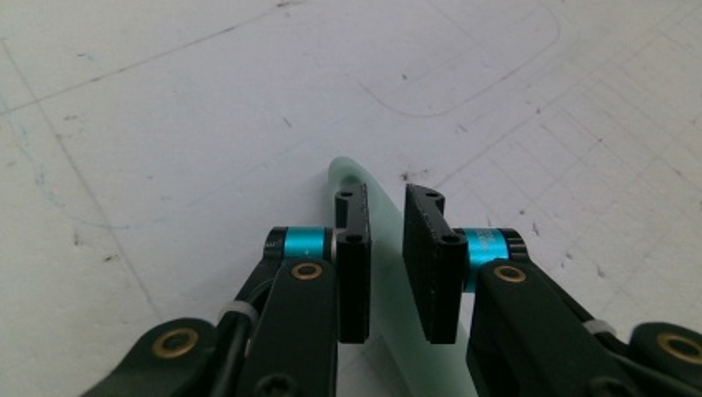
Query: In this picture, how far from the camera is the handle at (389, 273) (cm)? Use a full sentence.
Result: The range from the camera to the handle at (389, 273) is 10.5 centimetres.
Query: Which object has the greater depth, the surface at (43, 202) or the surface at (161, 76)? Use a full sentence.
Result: Between the surface at (43, 202) and the surface at (161, 76), the one lying at greater depth is the surface at (161, 76).
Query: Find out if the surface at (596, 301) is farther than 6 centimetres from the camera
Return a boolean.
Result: True
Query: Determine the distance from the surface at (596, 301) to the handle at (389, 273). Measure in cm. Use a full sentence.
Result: Going straight from the surface at (596, 301) to the handle at (389, 273) covers 9.5 centimetres.
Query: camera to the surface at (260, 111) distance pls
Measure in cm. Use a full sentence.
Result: The distance between the camera and the surface at (260, 111) comes out to 16.0 centimetres.
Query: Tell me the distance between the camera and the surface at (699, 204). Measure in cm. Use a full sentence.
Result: The distance between the camera and the surface at (699, 204) comes out to 17.1 centimetres.
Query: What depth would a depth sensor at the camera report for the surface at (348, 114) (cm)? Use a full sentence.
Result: The estimated depth of the surface at (348, 114) from the camera is 16.6 centimetres.
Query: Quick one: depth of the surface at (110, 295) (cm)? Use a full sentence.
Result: The depth of the surface at (110, 295) is 11.8 centimetres.
